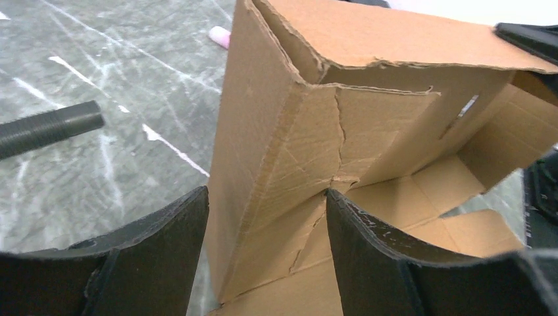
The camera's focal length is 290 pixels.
Are my finger tips less than 15 inches off from the pink highlighter located at (220, 35)?
yes

Which do the jaws come closer to, the dark ribbed hose located at (37, 131) or the paper box located at (376, 110)?
the paper box

